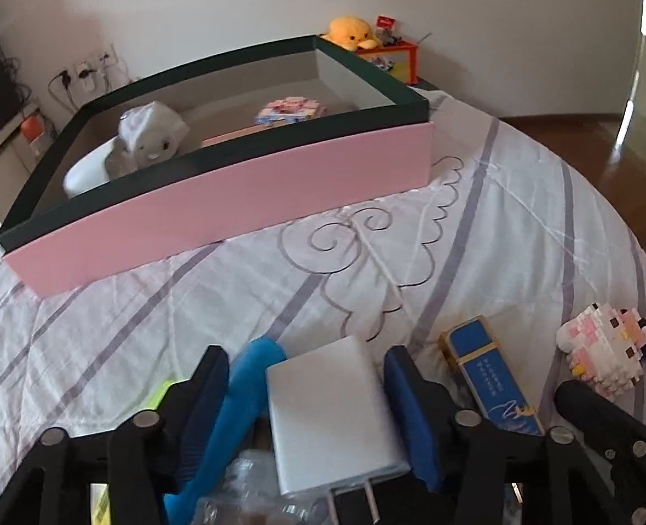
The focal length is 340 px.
Input: Tell me the distance from the viewpoint to the surface at (74, 210).
Output: 14.6 cm.
Input: Which is further off, the surface at (438, 11) or the surface at (112, 143)?
Output: The surface at (438, 11).
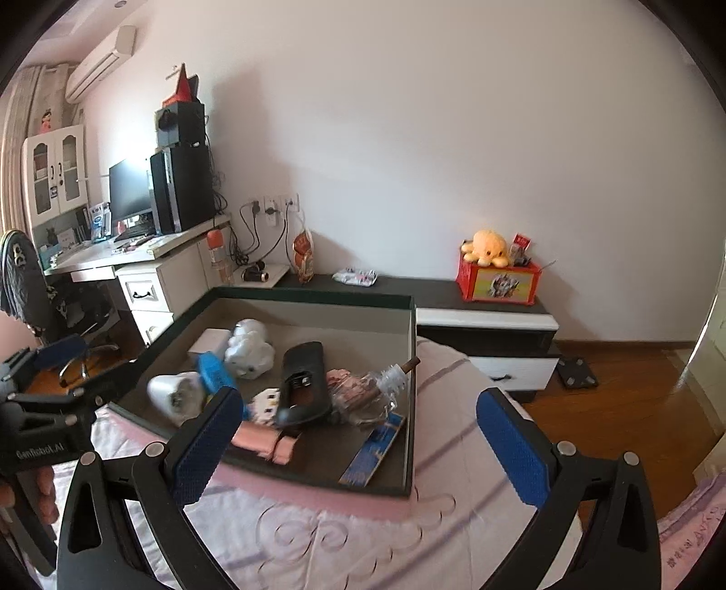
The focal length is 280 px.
Input: Tell me the distance from the viewpoint to the surface at (236, 204).
Output: 120.7 cm.
Input: Which is further off, the surface at (223, 470) or the surface at (279, 348)?
Output: The surface at (279, 348).
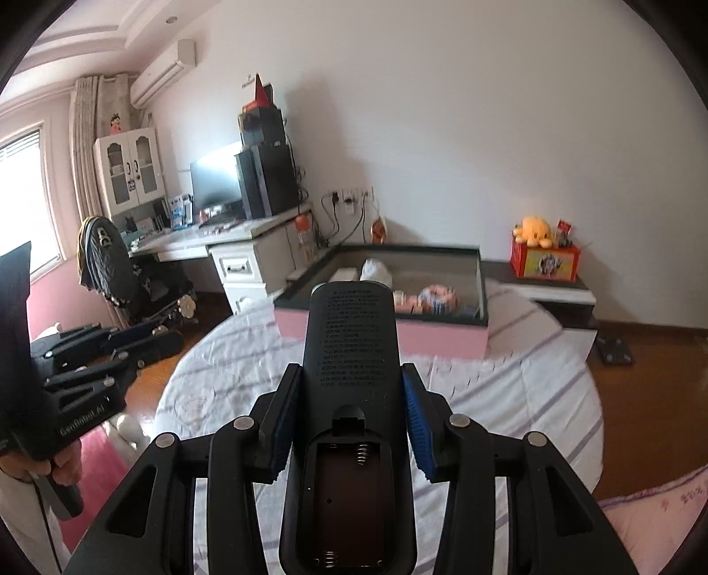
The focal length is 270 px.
Input: Tell me the distance from the viewpoint to the surface at (547, 303).
Output: 92.3 cm.
Input: Which is further off, the surface at (371, 488) or the surface at (336, 144)?
Output: The surface at (336, 144).
